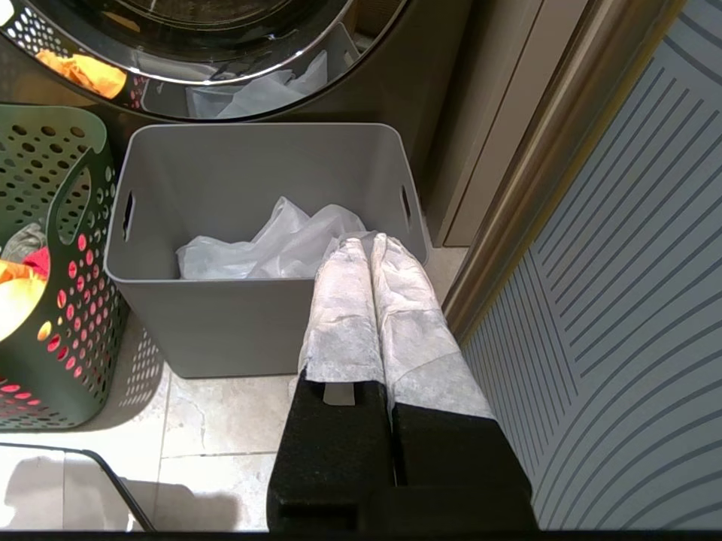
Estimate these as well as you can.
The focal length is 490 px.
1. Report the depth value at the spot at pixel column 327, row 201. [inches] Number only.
30
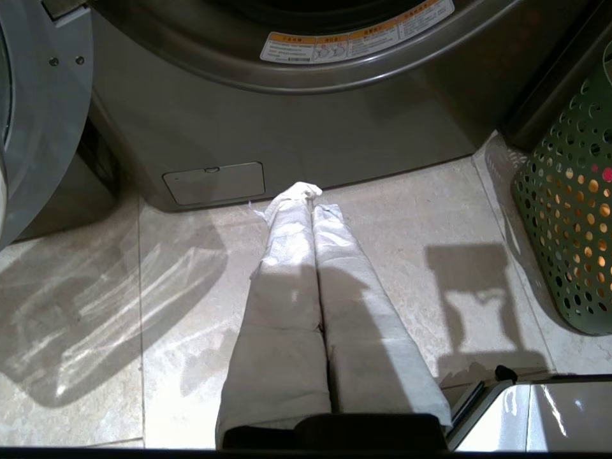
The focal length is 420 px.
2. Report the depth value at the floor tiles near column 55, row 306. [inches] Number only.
27
